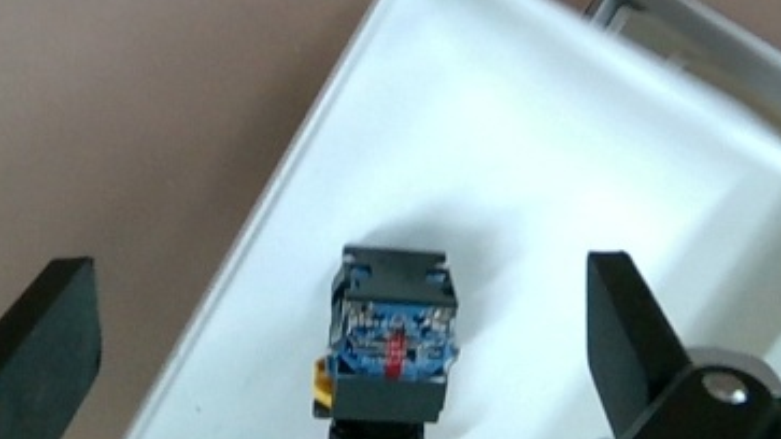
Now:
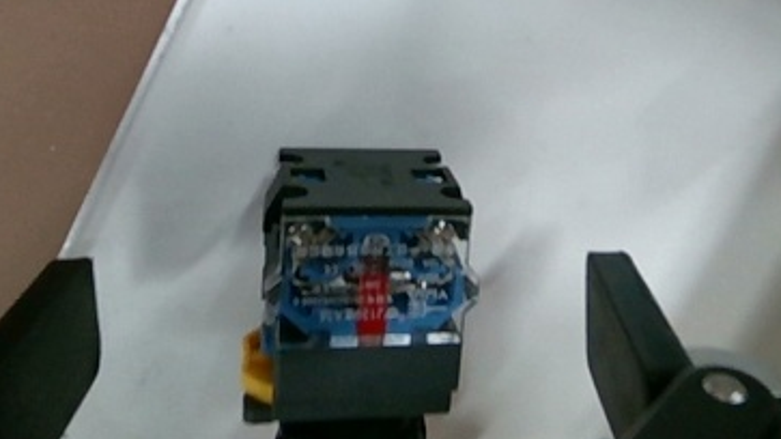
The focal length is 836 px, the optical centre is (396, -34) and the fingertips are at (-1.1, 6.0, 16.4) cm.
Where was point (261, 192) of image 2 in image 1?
[331, 274]
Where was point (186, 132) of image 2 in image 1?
[290, 235]
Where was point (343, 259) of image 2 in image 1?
[378, 328]
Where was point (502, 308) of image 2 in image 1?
[474, 360]
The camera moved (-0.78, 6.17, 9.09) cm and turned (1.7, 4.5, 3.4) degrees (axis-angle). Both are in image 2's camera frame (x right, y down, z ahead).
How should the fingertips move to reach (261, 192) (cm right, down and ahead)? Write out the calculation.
In image 1: (331, 274)
Lens distortion: small
With the camera's turn undone = (331, 274) rotated by (-1.7, -4.5, -3.4) degrees = (283, 311)
Parallax in y = 311 - 192 = 119 px
Pixels from centre = 311 - (-34) = 345 px
Depth = (focal length × move down - pixels from centre × move ahead) / parallax = (836 × 6.17 - 345 × 9.09) / 119 = (5158.12 - 3136.05) / 119 = 2022.07 / 119 = 17.0 cm
Right of the camera = (x - centre x) × depth / focal length = (261 - 396) × 17.0 / 836 = -2.7 cm
Down from the camera = (y - centre y) × depth / focal length = (192 - (-34)) × 17.0 / 836 = 4.6 cm
Offset = (right, down, depth) - fingertips = (-2.7, 4.6, 17.0) - (-1.1, 6.0, 16.4) = (-1.6, -1.4, 0.6) cm
Between the fingers? maybe
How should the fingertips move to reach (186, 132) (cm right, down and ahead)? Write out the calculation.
In image 1: (290, 235)
Lens distortion: small
With the camera's turn undone = (290, 235) rotated by (-1.7, -4.5, -3.4) degrees = (238, 274)
Parallax in y = 274 - 132 = 142 px
Pixels from centre = 274 - (-34) = 308 px
Depth = (focal length × move down - pixels from centre × move ahead) / parallax = (836 × 6.17 - 308 × 9.09) / 142 = (5158.12 - 2799.72) / 142 = 2358.4 / 142 = 16.6 cm
Right of the camera = (x - centre x) × depth / focal length = (186 - 396) × 16.6 / 836 = -4.2 cm
Down from the camera = (y - centre y) × depth / focal length = (132 - (-34)) × 16.6 / 836 = 3.3 cm
Offset = (right, down, depth) - fingertips = (-4.2, 3.3, 16.6) - (-1.1, 6.0, 16.4) = (-3.1, -2.7, 0.2) cm
Between the fingers? no
